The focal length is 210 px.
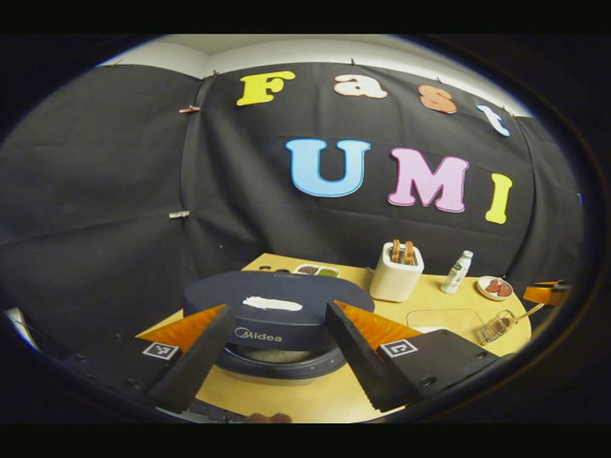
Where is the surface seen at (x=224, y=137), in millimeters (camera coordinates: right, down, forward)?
(-360, -486, 794)

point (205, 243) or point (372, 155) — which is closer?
point (372, 155)

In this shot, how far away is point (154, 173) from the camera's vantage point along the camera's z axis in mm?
709

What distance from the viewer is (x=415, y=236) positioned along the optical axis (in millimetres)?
815

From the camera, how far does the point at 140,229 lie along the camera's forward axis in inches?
27.25

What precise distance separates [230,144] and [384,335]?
37.49 inches

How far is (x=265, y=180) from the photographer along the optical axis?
0.855 m

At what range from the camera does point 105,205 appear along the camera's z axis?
1.657 feet

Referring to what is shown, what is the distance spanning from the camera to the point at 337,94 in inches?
27.21

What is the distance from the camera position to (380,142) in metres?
0.729

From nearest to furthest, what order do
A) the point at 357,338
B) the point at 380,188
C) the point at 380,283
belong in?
the point at 357,338 < the point at 380,283 < the point at 380,188

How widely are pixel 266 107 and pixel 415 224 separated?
0.874m

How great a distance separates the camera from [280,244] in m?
0.923

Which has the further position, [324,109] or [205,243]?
[205,243]

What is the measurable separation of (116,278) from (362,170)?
3.948ft

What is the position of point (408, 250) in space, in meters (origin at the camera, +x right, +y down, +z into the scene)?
(0.324, 0.073, 0.574)

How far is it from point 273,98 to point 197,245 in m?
0.936

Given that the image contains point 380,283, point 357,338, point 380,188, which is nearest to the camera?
point 357,338

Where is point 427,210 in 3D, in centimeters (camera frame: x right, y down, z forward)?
(53.6, -9.4, 76.8)

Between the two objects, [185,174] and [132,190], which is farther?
[185,174]

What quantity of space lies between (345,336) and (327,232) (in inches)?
31.50

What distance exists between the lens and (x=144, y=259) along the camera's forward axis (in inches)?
28.63

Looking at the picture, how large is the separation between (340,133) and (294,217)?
0.463 meters
